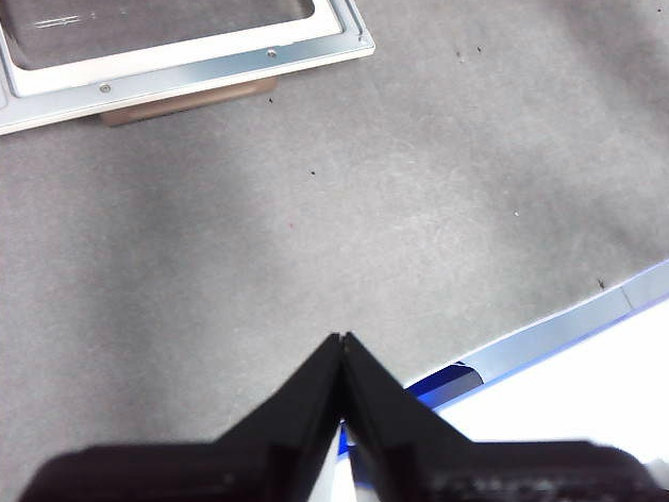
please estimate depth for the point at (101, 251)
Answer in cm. 35cm
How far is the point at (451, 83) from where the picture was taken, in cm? 45cm
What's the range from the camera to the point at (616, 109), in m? 0.49m
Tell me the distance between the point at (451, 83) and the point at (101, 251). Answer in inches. 13in
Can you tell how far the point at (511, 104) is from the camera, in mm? 460mm
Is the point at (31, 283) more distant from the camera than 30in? No
